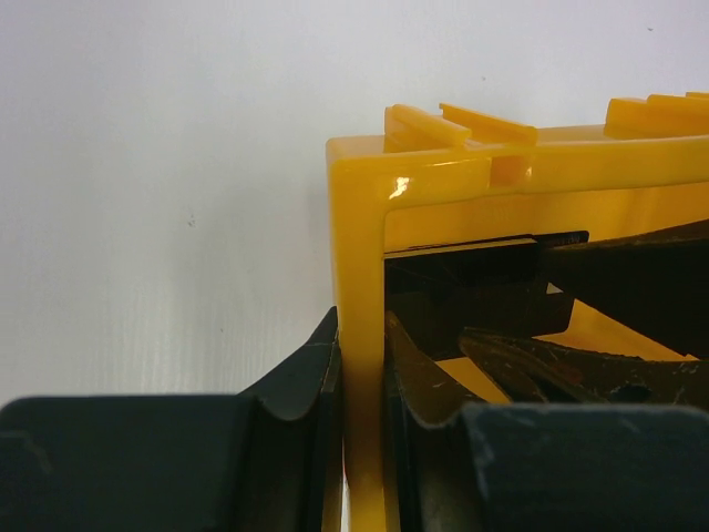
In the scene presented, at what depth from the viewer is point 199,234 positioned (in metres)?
0.216

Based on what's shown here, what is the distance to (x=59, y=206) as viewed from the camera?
0.205 m

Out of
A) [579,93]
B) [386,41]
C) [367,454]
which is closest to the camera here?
[367,454]

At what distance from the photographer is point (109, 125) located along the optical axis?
21.7cm

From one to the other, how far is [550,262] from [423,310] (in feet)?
0.186

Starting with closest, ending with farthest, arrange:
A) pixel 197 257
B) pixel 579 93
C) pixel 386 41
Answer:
pixel 197 257 < pixel 386 41 < pixel 579 93

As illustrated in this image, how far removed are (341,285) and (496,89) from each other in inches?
8.73

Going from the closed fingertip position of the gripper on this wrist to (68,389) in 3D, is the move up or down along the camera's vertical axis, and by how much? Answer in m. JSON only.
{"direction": "down", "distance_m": 0.037}

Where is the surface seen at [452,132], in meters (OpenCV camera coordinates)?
(0.023, -0.031, 0.103)

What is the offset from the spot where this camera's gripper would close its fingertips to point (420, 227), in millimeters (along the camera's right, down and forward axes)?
(25, -34, 29)

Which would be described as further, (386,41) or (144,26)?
(386,41)

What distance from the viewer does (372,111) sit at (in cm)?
24.7

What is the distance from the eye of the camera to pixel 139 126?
0.219m

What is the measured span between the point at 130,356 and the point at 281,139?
13.2 cm

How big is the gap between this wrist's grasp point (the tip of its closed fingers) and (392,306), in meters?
0.033

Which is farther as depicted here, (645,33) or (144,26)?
(645,33)

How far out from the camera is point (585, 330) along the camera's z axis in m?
0.208

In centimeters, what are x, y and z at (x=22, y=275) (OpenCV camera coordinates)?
(-15.3, 0.5, 19.7)

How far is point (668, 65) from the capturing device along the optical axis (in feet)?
0.967

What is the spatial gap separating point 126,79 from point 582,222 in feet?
0.769

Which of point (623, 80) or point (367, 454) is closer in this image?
point (367, 454)

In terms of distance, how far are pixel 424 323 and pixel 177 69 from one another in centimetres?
18.4

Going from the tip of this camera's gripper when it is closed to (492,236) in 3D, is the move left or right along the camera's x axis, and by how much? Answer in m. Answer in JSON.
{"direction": "right", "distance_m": 0.057}

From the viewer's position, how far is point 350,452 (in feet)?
0.367

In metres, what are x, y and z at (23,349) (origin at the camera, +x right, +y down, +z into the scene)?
(-0.149, 0.039, 0.192)

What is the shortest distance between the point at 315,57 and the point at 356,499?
224mm

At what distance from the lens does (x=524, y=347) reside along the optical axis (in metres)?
0.144
